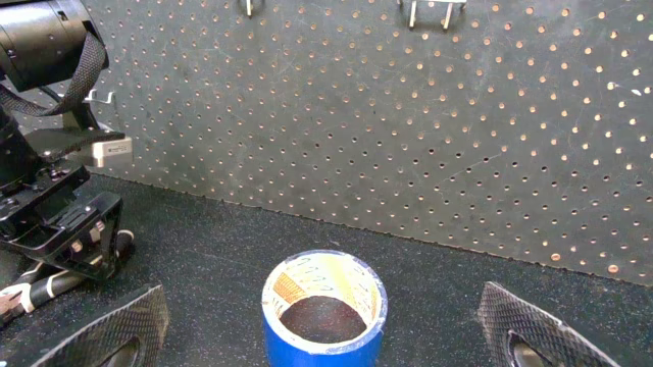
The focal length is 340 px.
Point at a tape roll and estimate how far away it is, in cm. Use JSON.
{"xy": [324, 273], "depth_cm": 28.5}
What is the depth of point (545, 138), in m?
0.296
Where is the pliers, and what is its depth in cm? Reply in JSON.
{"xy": [44, 281], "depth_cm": 27.6}
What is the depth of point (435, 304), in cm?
29.6
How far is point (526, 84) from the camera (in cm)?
28.3
